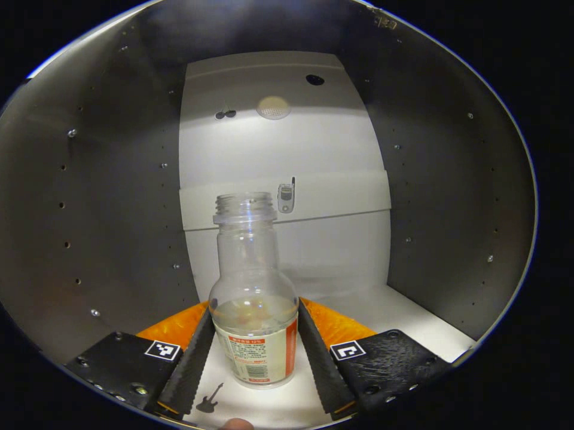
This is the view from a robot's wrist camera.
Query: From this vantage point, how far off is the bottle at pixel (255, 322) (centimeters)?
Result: 8.9 cm.
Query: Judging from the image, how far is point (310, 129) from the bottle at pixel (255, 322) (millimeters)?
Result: 301 mm.
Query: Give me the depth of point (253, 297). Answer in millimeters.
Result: 96 mm.
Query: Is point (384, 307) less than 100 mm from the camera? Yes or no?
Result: No.
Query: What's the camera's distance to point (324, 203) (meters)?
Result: 0.280 m.
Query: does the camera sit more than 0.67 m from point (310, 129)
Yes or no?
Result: No.
